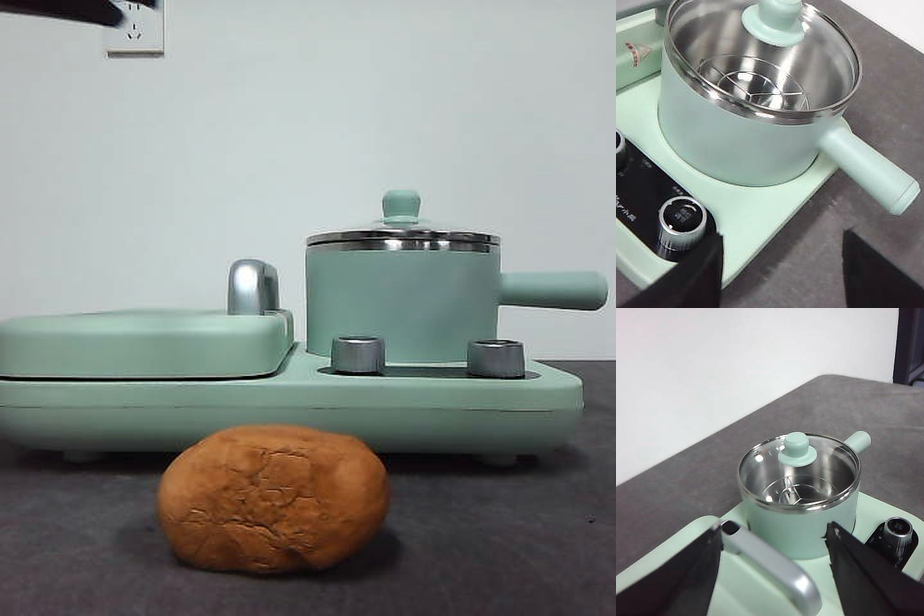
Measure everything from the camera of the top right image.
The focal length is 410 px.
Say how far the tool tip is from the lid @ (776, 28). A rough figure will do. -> The lid @ (776, 28) is 8in away.
